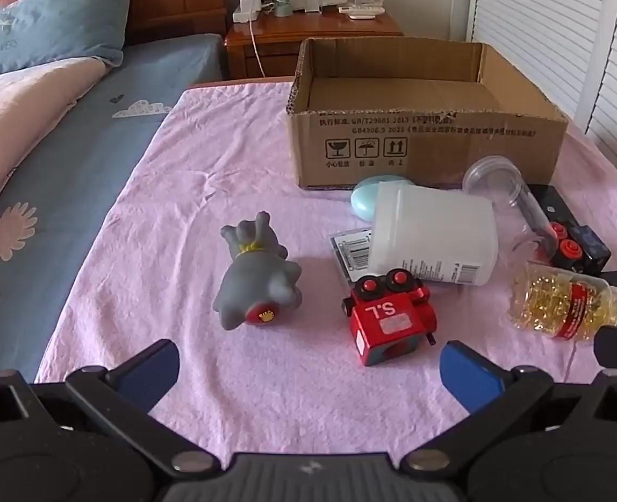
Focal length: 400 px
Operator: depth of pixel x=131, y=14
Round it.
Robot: 100 cm.
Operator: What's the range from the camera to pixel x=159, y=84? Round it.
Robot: 80 cm.
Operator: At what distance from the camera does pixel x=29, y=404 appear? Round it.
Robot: 7 cm.
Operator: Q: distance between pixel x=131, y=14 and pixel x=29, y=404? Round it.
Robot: 131 cm.
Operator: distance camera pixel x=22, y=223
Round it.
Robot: 48 cm.
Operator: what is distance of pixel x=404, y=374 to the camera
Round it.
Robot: 23 cm.
